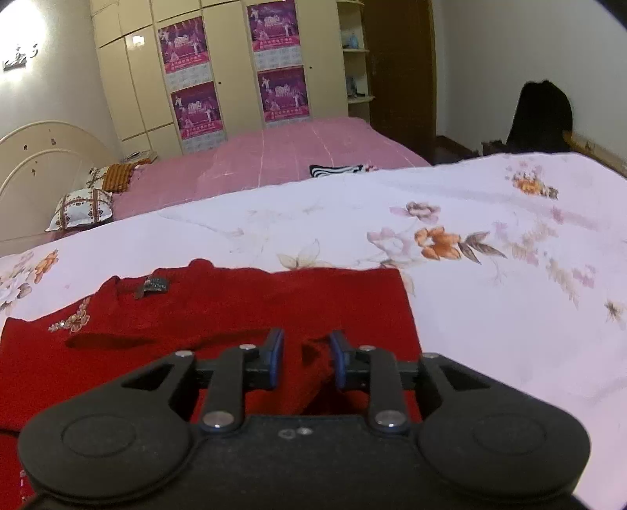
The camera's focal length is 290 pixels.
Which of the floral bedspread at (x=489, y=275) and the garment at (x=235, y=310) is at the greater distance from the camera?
floral bedspread
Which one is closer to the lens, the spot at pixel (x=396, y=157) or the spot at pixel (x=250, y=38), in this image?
spot at pixel (x=396, y=157)
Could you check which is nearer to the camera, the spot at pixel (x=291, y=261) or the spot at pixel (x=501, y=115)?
spot at pixel (x=291, y=261)
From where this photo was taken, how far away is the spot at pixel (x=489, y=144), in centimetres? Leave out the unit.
168.9
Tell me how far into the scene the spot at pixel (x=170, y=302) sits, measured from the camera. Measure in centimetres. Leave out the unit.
24.4
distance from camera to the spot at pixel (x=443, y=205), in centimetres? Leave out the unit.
33.5
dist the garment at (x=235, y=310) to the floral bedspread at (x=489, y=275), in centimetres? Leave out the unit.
22.2
